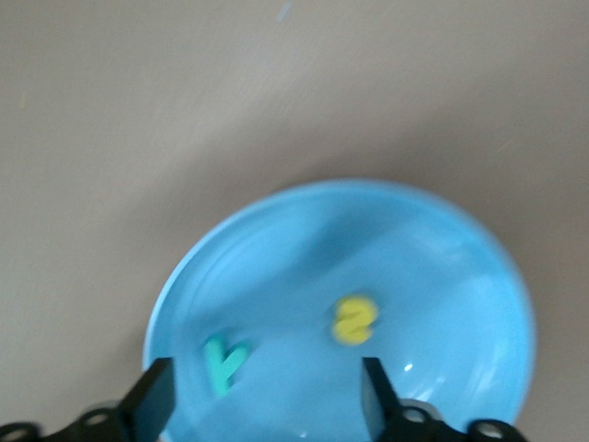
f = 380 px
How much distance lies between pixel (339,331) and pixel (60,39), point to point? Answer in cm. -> 20.1 centimeters
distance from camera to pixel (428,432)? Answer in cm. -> 10.0 centimeters
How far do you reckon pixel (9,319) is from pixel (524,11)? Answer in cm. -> 31.2 centimeters
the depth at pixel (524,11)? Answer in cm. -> 18.3 centimeters
